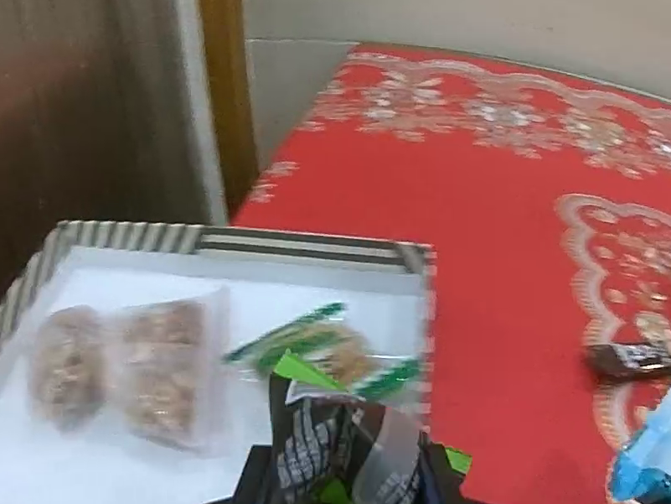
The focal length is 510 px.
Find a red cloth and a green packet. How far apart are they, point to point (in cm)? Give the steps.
Red cloth: at (568, 202), depth ≈ 36.0 cm
Green packet: at (344, 455), depth ≈ 10.5 cm
Gap across the image ≈ 21.1 cm
Depth gap = 36.0 − 10.5 = 25.5 cm
Straight-line distance = √(gap across the image² + depth gap²) = √(21.1² + 25.5²) = 33.1 cm
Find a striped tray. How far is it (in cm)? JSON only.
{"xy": [270, 247], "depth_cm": 27.2}
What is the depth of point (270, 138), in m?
0.76
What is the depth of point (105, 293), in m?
0.28
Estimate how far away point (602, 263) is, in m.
0.32
